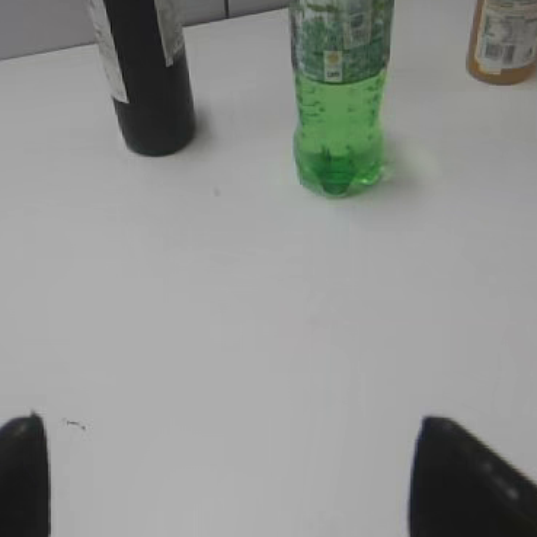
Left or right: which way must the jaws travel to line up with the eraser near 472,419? This image doesn't seem to have an eraser in it.
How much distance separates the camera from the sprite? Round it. 17 in, roughly.
